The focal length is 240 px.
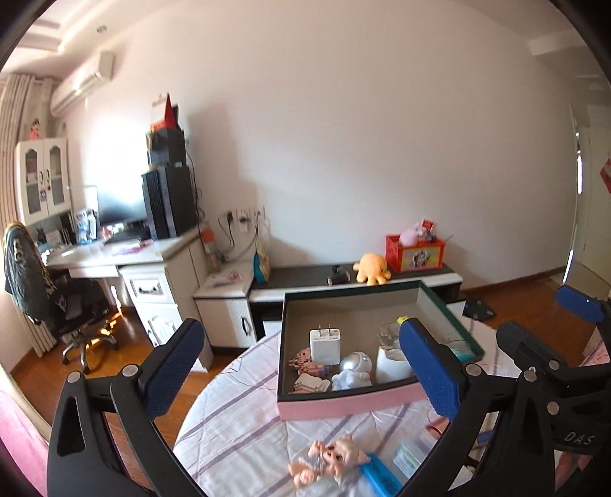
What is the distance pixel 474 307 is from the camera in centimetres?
138.4

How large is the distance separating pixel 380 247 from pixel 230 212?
950mm

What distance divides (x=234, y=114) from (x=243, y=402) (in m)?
1.389

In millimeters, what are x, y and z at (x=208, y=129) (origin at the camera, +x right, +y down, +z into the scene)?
(-547, -732, 1197)

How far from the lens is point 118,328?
4.798 ft

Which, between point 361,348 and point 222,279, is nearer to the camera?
point 361,348

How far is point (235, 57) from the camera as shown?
3.430 ft

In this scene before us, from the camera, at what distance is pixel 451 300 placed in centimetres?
112.3

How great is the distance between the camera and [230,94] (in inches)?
44.54

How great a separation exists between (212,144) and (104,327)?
1722 mm

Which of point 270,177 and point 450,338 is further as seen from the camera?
point 270,177

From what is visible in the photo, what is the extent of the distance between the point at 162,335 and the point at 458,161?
2083mm

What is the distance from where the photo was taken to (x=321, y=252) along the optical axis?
143.7cm

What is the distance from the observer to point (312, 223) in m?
1.380

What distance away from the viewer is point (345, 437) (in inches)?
7.54

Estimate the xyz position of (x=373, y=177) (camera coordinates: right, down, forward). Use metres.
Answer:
(0.430, -0.431, 1.291)

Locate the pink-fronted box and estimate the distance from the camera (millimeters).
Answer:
(346, 405), 229 millimeters

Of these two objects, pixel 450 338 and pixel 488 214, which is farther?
pixel 488 214
